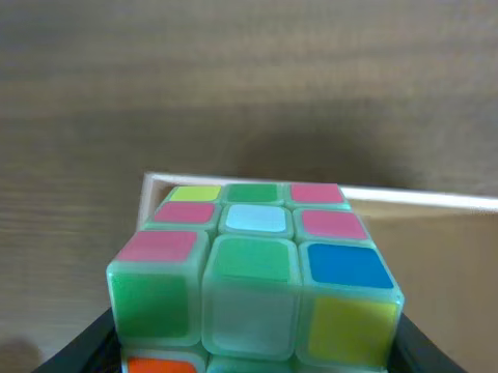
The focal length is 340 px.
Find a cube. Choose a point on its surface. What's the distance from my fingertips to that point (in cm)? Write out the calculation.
Where the fingertips would meet: at (233, 308), depth: about 9.5 cm
Cube: at (252, 280), depth: about 6.4 cm
Ahead = object depth - fingertip depth = 6.4 - 9.5 = -3.1 cm
Right of the fingertips: about 0.4 cm
Down from the fingertips: about -1.7 cm
Total distance = sqrt(ahead^2 + right^2 + down^2) = sqrt((-3.1)^2 + 0.4^2 + (-1.7)^2) = 3.6 cm
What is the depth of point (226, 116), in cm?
27.7
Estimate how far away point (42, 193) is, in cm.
28.7
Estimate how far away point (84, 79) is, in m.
0.303
